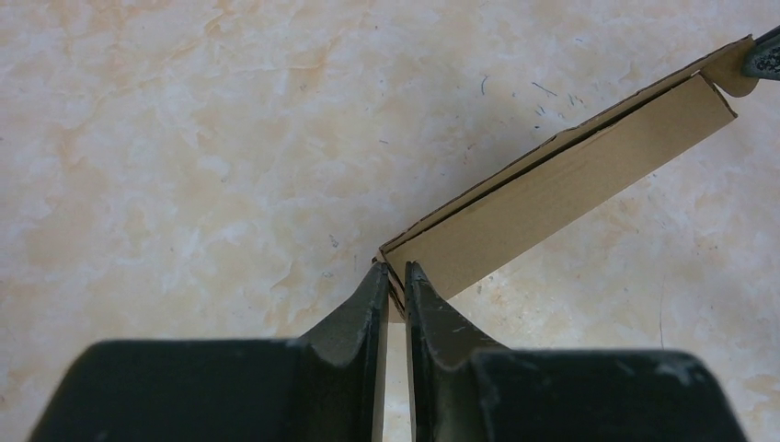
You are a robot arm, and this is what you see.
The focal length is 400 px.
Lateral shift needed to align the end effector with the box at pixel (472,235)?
3.2 cm right
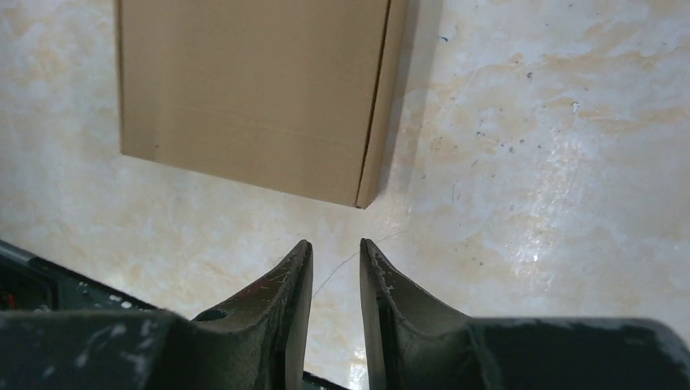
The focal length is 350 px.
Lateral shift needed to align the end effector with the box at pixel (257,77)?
5.1 cm left
